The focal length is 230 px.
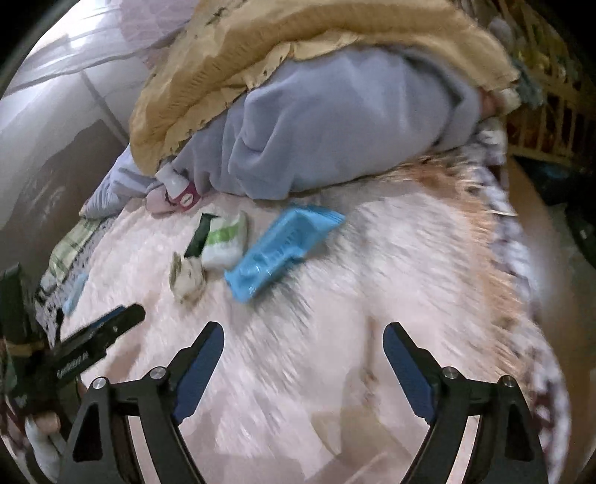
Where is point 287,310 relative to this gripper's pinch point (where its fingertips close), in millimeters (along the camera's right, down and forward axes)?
(-12, 3, 62)

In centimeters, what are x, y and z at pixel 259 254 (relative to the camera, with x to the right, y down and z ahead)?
(-3.6, -0.9, 20.2)

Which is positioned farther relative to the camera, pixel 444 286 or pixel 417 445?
pixel 444 286

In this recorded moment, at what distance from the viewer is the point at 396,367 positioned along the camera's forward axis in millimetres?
91

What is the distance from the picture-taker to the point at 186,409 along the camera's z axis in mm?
64

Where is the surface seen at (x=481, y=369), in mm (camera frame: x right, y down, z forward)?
(108, 63, 94)

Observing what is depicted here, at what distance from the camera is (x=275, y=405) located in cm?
14.6

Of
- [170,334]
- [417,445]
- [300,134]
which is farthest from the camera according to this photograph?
[170,334]

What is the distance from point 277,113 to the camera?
6.27 inches

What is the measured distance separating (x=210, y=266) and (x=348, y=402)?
20.7 centimetres

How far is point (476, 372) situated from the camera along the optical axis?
0.096 metres

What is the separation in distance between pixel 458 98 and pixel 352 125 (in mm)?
106

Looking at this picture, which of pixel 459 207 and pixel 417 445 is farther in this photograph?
pixel 459 207

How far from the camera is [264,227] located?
0.271 m

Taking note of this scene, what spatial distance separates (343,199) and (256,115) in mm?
117

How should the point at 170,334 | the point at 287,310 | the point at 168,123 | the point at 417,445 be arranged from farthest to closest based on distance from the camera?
the point at 168,123 > the point at 170,334 > the point at 287,310 > the point at 417,445

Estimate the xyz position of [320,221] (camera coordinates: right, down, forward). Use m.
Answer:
(0.017, -0.035, 0.187)

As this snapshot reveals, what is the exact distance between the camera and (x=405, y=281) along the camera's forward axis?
0.152 m

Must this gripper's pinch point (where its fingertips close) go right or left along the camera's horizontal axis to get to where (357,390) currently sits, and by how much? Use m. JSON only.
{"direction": "right", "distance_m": 0.036}

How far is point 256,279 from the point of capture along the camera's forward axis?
188 mm

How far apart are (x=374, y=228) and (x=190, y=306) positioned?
0.228 metres

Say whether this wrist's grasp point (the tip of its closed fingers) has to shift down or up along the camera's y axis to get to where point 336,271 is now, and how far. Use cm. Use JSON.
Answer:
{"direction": "up", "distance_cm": 3.0}

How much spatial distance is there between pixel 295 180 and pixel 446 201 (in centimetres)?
13.5

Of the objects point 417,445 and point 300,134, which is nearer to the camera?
point 417,445

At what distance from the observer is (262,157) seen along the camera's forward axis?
0.188 m

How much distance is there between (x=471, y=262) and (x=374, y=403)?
11.3 centimetres

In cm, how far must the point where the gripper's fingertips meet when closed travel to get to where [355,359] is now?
4.7
